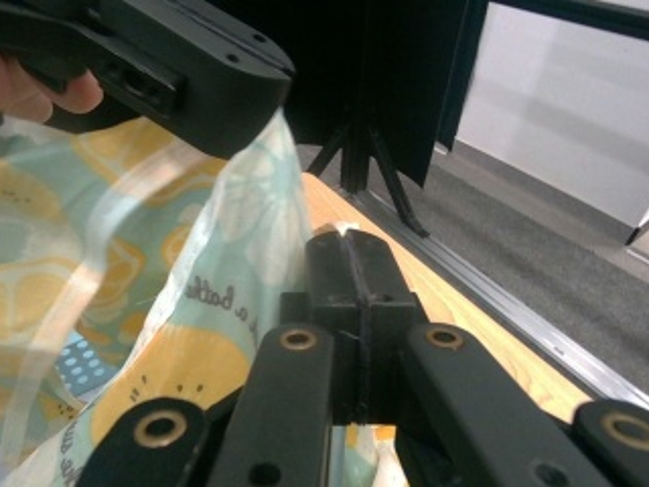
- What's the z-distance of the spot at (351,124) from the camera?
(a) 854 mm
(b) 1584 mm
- (b)
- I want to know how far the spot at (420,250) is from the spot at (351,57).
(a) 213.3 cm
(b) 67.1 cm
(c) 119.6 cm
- (b)
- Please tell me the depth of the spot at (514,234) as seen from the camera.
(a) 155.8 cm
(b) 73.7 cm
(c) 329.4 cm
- (a)
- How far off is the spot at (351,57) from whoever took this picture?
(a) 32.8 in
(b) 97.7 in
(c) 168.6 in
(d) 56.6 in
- (d)
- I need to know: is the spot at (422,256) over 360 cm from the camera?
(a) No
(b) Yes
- (a)
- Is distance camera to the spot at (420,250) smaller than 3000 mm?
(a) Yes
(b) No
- (a)
